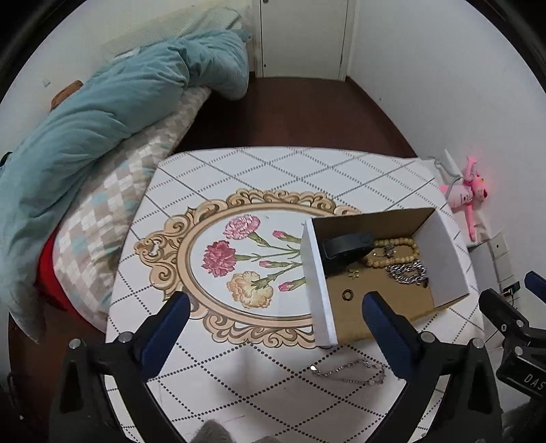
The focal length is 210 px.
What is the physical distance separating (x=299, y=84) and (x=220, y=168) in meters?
1.810

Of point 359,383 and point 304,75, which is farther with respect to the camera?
point 304,75

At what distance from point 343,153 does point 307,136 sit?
85.2 cm

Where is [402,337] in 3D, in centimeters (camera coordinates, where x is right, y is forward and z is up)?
(5.1, 6.5, -4.3)

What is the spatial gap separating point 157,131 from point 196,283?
0.390 meters

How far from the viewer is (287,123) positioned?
1.179m

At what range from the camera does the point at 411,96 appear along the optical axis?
0.838 meters

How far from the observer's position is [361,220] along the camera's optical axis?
8.25 inches

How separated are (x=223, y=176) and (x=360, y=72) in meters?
1.921

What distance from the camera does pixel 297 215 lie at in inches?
11.26

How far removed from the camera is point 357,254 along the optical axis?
0.700ft

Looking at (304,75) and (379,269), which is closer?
(379,269)

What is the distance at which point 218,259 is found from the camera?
9.94 inches

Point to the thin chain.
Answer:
[351,371]

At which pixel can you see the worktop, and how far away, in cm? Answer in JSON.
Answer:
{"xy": [239, 164], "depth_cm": 34.0}

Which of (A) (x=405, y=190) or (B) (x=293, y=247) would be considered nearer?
(B) (x=293, y=247)

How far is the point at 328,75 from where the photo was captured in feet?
5.458

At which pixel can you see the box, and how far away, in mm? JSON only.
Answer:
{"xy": [320, 283], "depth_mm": 165}

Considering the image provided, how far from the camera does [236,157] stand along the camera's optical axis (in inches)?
13.77

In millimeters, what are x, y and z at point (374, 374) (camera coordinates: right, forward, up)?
(113, 177, -162)
